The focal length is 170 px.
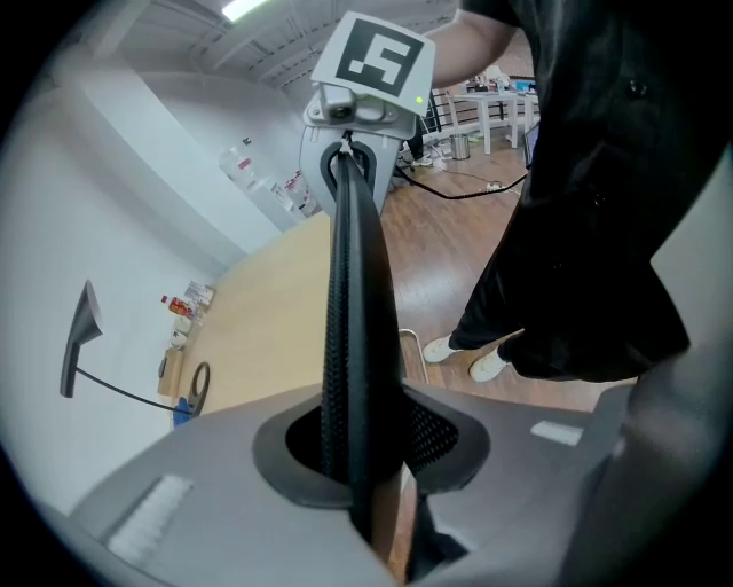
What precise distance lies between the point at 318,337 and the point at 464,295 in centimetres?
98.9

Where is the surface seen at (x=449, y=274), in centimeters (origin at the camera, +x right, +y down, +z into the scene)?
(57.8, -11.7, 111.1)

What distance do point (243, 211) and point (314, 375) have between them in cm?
150.8

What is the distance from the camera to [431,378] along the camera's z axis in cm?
88.0

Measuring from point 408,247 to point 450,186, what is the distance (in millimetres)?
949

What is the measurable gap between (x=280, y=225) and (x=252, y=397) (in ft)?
6.250

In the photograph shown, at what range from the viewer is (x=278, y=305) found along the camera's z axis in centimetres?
44.1

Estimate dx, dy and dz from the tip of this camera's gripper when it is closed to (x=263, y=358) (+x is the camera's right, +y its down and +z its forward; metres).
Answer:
(-0.257, 0.111, 0.260)

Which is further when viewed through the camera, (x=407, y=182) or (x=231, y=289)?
(x=407, y=182)

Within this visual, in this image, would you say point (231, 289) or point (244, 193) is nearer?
point (231, 289)

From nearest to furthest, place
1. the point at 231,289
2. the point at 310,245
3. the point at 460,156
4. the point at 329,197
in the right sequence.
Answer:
1. the point at 329,197
2. the point at 310,245
3. the point at 231,289
4. the point at 460,156

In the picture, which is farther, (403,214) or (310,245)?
(403,214)

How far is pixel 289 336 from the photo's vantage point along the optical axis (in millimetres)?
371

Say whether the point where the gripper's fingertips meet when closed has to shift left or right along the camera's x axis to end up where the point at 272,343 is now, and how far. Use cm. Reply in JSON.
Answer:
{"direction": "left", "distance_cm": 23.9}

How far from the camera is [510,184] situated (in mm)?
1246

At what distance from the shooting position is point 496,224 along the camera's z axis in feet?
3.704

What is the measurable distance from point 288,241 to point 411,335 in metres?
0.859

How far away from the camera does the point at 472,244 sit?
1142mm

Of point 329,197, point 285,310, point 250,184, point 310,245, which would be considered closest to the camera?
point 329,197

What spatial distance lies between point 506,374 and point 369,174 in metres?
1.097

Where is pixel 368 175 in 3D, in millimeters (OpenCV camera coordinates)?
(3, -117, 154)

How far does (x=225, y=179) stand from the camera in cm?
101.8

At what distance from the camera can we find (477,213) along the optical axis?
1251 millimetres

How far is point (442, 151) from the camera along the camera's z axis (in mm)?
1979

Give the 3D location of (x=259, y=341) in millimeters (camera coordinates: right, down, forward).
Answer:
(-284, 133, 406)

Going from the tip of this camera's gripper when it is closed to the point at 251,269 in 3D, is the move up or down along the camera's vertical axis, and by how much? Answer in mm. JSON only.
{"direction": "up", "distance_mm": 143}

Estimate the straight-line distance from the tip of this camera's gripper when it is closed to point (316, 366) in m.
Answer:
0.239
